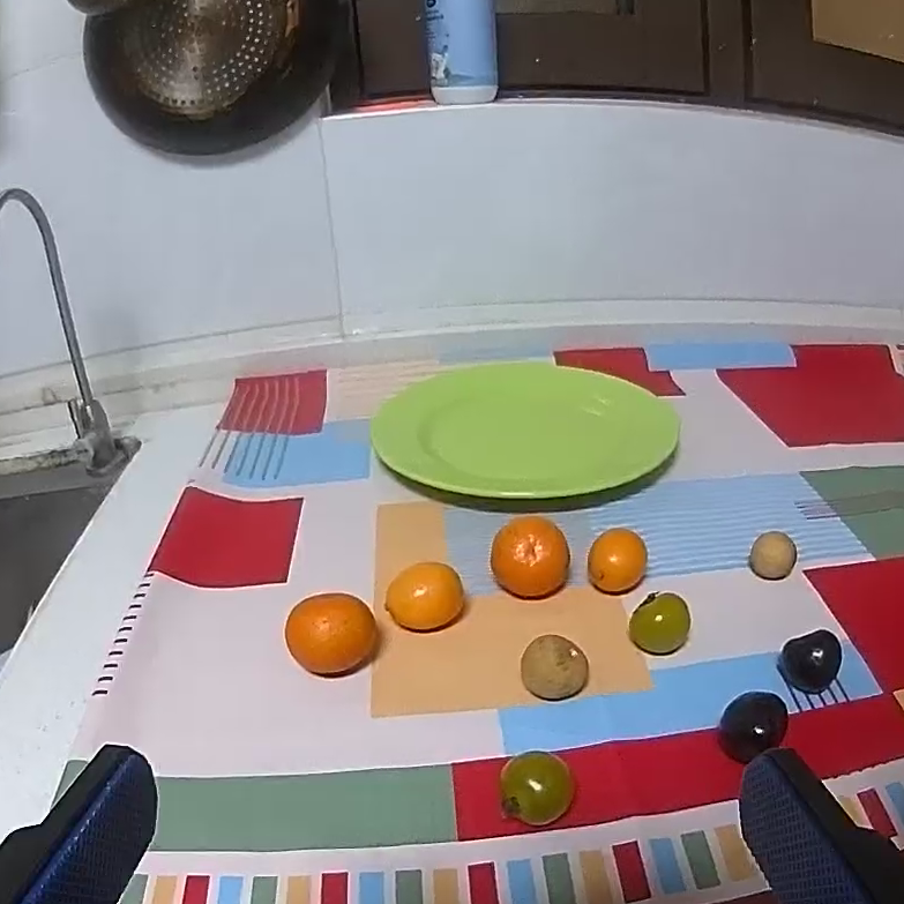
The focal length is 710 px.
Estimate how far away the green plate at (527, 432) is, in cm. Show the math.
Physical span: about 21.8 cm
Opposite edges: (370, 432), (679, 432)
Span in pixels = 679 - 370 = 309 px
Distance = focal length * physical span / span in pixels = 710 * 21.8 / 309 = 50.1 cm
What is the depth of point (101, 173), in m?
0.511
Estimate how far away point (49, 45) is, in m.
0.431
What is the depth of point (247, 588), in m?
0.385
